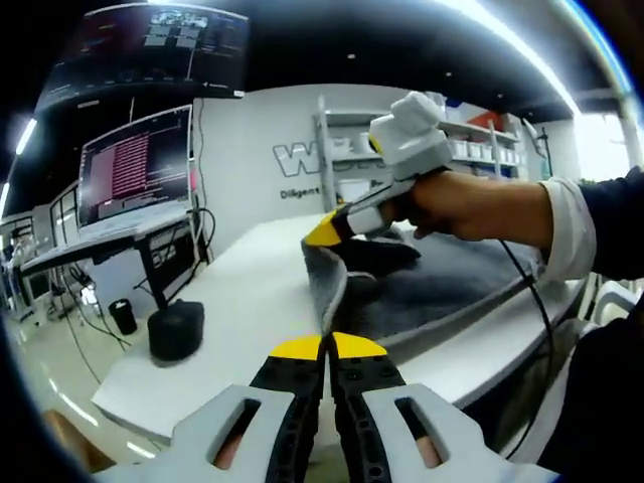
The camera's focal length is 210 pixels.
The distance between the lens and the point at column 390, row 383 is 6.1 cm.
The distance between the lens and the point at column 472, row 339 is 12.6 cm.
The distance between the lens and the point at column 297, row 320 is 20.0 cm.
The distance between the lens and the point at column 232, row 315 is 21.6 cm.
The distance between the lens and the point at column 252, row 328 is 19.0 cm.
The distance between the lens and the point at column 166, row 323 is 14.1 cm.
